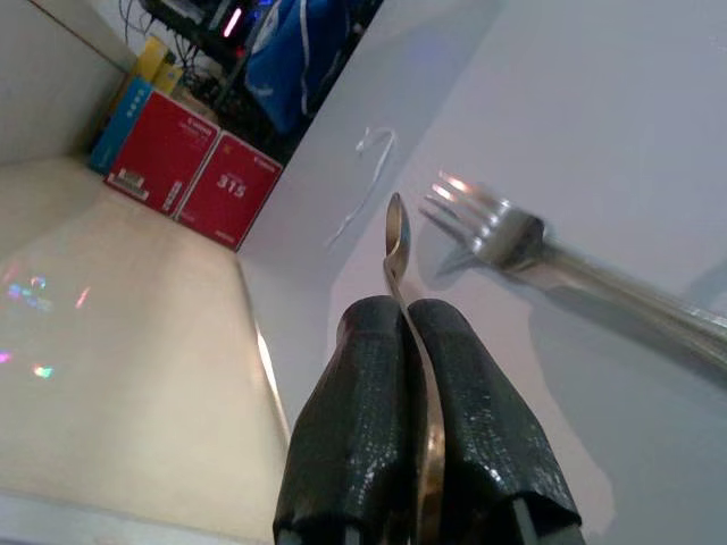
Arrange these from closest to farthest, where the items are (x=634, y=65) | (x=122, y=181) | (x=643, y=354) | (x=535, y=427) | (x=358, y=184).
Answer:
(x=535, y=427)
(x=643, y=354)
(x=634, y=65)
(x=358, y=184)
(x=122, y=181)

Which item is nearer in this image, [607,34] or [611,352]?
[611,352]

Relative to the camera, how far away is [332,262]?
0.332 metres

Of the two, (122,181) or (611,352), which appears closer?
(611,352)

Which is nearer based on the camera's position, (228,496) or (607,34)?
(607,34)

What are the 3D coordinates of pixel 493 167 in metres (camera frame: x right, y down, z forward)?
(0.058, -0.047, 0.207)

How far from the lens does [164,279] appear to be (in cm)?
43.7

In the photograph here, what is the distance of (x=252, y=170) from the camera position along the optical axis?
682mm

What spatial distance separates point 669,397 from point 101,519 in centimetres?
19.7

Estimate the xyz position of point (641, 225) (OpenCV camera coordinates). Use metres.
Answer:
(0.079, -0.014, 0.132)

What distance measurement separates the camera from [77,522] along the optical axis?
17.1cm

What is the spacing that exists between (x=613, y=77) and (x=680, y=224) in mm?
76

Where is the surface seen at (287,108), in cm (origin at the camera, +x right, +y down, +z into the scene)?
(-12.5, -26.6, 75.0)

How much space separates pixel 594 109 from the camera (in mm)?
170

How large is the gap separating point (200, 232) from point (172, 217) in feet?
0.143

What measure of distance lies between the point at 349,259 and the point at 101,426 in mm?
168

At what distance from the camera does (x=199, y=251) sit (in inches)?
23.25

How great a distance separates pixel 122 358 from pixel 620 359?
0.271 meters

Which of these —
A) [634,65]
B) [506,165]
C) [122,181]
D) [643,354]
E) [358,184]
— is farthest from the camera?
[122,181]

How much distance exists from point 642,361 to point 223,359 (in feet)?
0.980

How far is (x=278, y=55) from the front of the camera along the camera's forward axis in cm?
70.3

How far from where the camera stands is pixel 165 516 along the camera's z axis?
0.634 feet

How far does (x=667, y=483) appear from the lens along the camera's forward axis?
100 millimetres
